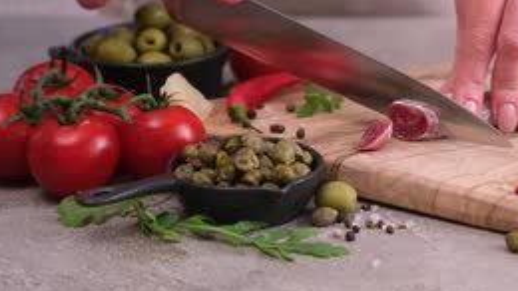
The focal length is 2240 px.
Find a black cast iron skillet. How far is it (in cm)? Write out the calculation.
Pixel: (220, 196)
Opposite edges: (78, 194), (313, 194)
Span in the image = 313 - 78 = 235 px
Real span: about 12.8 cm
Depth = focal length * real span / span in the image = 2240 * 12.8 / 235 = 122.0 cm
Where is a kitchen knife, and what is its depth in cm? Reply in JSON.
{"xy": [297, 48], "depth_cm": 137.4}
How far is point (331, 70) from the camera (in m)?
1.37
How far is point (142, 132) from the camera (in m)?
1.28
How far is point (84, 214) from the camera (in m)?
1.23
